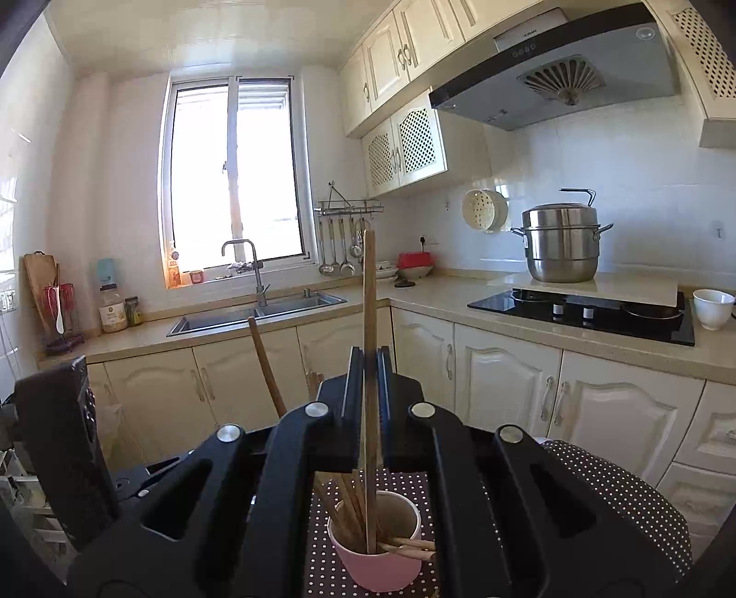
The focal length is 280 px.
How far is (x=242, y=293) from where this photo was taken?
4.841ft

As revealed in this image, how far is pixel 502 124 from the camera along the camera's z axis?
1043mm

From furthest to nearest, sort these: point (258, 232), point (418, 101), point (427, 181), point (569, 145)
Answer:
point (258, 232) > point (427, 181) > point (418, 101) > point (569, 145)

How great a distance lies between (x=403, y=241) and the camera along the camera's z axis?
6.327 feet

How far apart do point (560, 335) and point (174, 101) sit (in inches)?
89.51

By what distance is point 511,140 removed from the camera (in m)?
1.11

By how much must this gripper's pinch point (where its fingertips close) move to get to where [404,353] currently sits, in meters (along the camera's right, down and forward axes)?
(0.151, 0.270, 1.100)

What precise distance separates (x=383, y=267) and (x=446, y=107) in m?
1.01

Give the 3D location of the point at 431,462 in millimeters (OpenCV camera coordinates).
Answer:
(16, 46, 61)

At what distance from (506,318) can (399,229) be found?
4.125 ft

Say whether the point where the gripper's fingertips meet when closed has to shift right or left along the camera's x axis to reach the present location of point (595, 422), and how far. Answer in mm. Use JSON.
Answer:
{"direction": "right", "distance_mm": 548}

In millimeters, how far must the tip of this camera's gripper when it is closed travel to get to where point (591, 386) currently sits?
662

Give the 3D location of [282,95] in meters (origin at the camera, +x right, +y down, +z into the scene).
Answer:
(-0.608, -1.306, 1.590)

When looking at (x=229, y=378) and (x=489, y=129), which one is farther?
(x=489, y=129)

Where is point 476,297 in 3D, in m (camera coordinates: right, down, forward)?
(0.409, 0.054, 1.042)

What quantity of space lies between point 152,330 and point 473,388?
1.36 metres

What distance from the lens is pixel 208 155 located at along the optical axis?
4.628ft

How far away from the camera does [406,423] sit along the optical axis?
7.5cm

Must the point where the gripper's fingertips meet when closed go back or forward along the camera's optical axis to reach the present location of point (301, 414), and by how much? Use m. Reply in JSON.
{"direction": "back", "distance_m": 0.054}

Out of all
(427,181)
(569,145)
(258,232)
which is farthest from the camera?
(258,232)

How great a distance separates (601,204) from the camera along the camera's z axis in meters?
0.80

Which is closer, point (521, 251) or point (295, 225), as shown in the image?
point (521, 251)

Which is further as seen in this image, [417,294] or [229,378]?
[417,294]

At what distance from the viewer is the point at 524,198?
45.12 inches

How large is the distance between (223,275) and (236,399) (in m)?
0.77

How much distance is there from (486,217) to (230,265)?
1.40 metres

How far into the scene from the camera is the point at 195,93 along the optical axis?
4.280 feet
